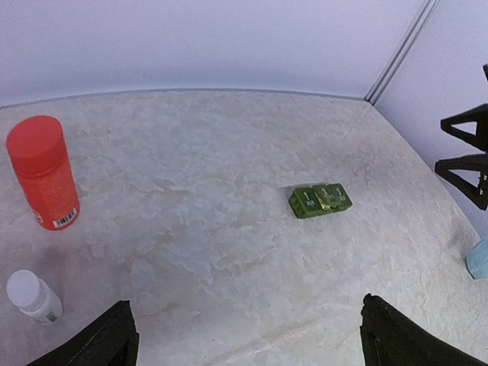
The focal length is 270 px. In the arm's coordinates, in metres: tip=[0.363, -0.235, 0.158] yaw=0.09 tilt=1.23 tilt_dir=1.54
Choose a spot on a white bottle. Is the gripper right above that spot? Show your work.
White bottle: pixel (27, 291)
Spot straight below the gripper: (193, 355)
Error right in the picture ≈ -0.132 m
Error up in the picture ≈ 0.012 m
Picture right, in the arm's axes = (cos(yaw), sin(yaw)) = (cos(0.09), sin(0.09)) = (0.996, 0.090)
Picture up, in the arm's axes = (-sin(yaw), cos(yaw)) = (-0.090, 0.996)
Move = error right × picture right + error up × picture up = -0.132 × (0.996, 0.090) + 0.012 × (-0.090, 0.996) = (-0.133, 0.000) m
New position = tip + move = (0.363, -0.235) + (-0.133, 0.000) = (0.230, -0.235) m
Length of the move = √((-0.133)² + 0.000²) = 0.133 m
Lined up (within 0.02 m)? 0.133 ≥ 0.02, so no
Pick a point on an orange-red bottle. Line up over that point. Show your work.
Orange-red bottle: pixel (36, 145)
Spot straight below the gripper: (193, 355)
Error right in the picture ≈ -0.153 m
Error up in the picture ≈ 0.106 m
Picture right, in the arm's axes = (cos(yaw), sin(yaw)) = (cos(0.09), sin(0.09)) = (0.996, 0.090)
Picture up, in the arm's axes = (-sin(yaw), cos(yaw)) = (-0.090, 0.996)
Move = error right × picture right + error up × picture up = -0.153 × (0.996, 0.090) + 0.106 × (-0.090, 0.996) = (-0.162, 0.092) m
New position = tip + move = (0.363, -0.235) + (-0.162, 0.092) = (0.201, -0.143) m
Length of the move = √((-0.162)² + 0.092²) = 0.186 m
Lined up before moving (within 0.02 m)? 0.186 ≥ 0.02, so no
